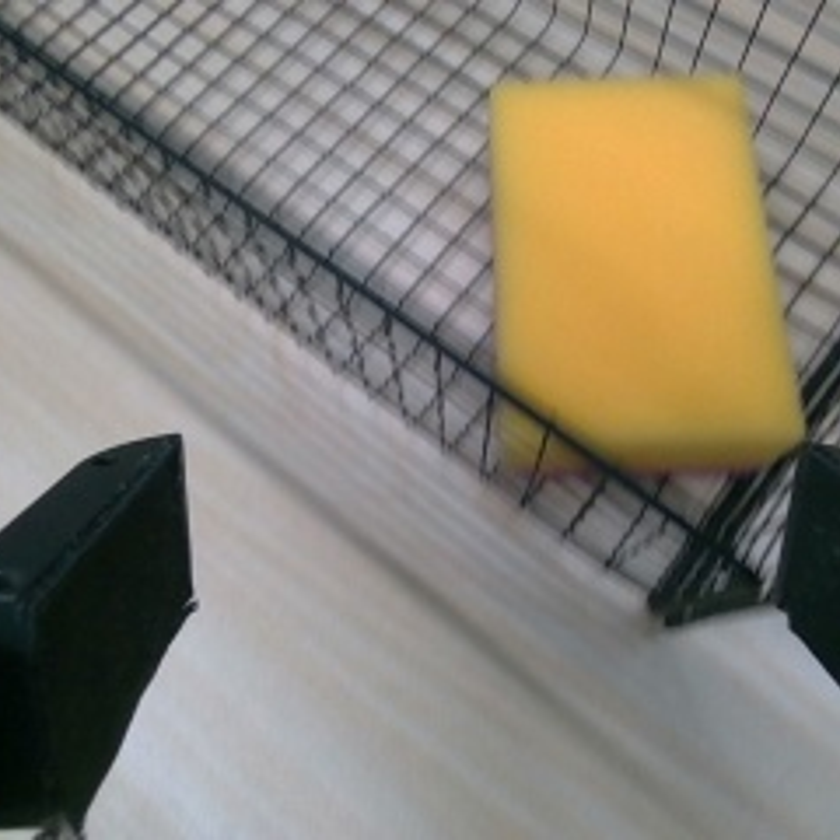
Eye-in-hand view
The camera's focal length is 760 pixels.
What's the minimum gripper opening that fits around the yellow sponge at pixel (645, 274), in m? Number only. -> 0.069
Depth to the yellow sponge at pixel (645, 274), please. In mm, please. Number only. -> 188
